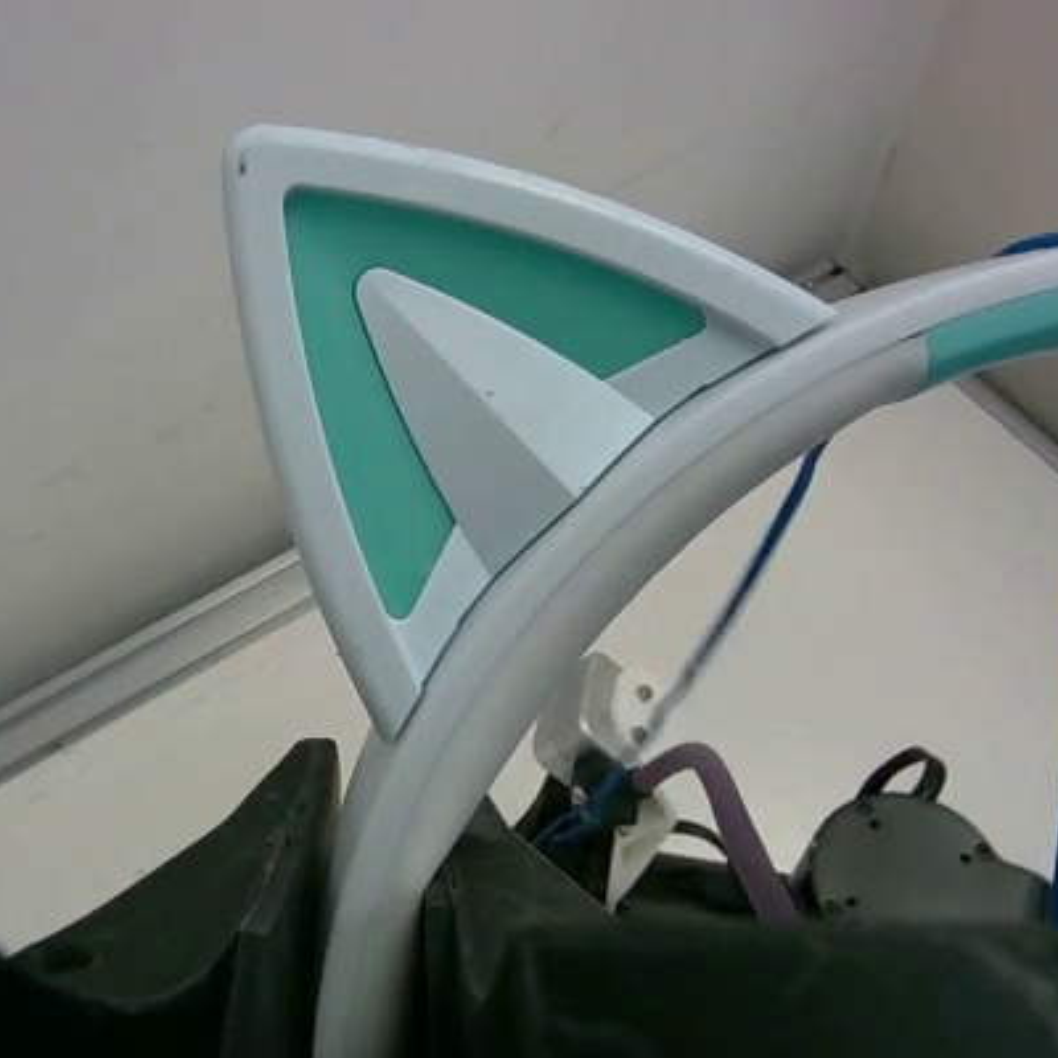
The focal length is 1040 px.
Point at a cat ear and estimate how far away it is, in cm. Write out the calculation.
Location: (472, 329)
Edges: (239, 138), (580, 496)
Size in the image = √((580 − 239)² + (496 − 138)²) = 494 px
Actual size ≈ 4.4 cm
Depth = focal length × actual size / size in the image = 1040 × 4.4 / 494 = 9.3 cm
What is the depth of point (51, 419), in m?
0.546
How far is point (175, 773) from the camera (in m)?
0.634
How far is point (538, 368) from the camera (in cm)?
9.5
